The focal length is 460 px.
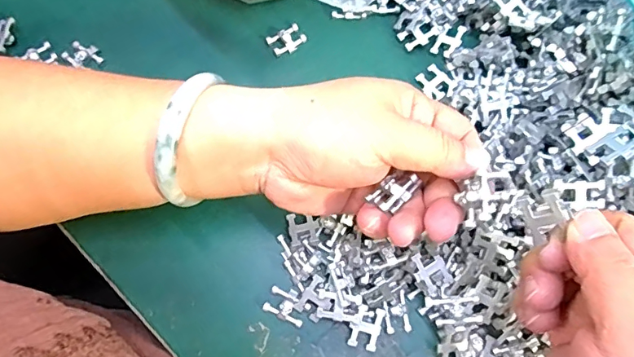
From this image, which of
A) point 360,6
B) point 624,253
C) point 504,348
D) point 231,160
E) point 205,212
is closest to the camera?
point 624,253

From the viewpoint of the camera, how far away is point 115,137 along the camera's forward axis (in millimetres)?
216

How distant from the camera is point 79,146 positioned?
0.216 meters

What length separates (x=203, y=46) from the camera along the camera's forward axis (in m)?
0.324

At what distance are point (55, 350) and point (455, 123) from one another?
19.8cm

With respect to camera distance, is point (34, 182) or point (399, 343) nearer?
point (34, 182)

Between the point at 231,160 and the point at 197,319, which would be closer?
the point at 231,160

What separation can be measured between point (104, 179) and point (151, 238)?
63 millimetres

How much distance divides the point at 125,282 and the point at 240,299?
2.66 inches

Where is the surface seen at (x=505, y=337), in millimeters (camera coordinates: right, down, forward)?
(106, 90, 260)

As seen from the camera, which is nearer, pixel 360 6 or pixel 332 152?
pixel 332 152

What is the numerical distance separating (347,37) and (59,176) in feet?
0.672

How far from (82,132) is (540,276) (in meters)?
0.218

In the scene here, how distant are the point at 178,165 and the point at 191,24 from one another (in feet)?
0.498

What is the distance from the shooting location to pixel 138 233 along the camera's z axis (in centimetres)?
27.7

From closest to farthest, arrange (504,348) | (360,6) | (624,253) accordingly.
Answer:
1. (624,253)
2. (504,348)
3. (360,6)

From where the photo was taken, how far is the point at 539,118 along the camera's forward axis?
29.2cm

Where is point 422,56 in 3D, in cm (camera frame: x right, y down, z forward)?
(7.4, -8.5, 32.2)

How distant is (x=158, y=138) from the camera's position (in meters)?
0.207

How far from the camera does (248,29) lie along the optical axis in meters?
0.324

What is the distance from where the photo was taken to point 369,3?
32.9 centimetres

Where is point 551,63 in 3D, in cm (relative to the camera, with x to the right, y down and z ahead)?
(14.8, -7.3, 29.1)

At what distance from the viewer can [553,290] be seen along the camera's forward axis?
0.200 meters
